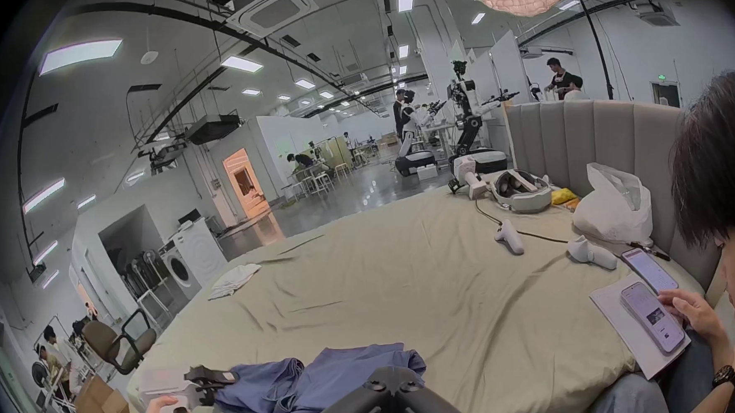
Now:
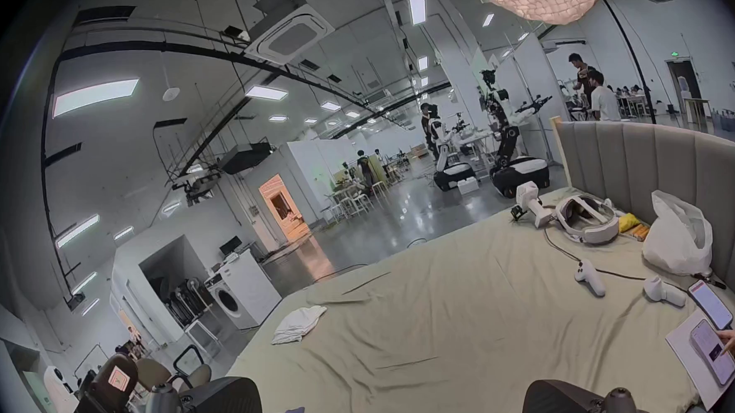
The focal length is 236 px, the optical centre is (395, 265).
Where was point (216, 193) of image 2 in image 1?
[180, 163]
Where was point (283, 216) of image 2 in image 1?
[245, 192]
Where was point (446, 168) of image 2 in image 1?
[409, 154]
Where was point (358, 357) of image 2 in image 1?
[276, 303]
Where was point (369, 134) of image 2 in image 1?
[341, 118]
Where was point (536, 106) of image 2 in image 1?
[501, 99]
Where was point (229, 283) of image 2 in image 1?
[181, 251]
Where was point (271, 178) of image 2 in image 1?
[236, 152]
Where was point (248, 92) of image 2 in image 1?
[224, 62]
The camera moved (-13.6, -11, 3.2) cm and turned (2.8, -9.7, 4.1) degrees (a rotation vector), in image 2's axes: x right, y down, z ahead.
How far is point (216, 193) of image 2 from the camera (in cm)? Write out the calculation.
Match in image 1: (180, 163)
Lens distortion: too large to triangulate
Depth ≈ 643.2 cm
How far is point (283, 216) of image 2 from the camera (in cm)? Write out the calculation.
Match in image 1: (245, 192)
Lens distortion: too large to triangulate
Depth ≈ 728.9 cm
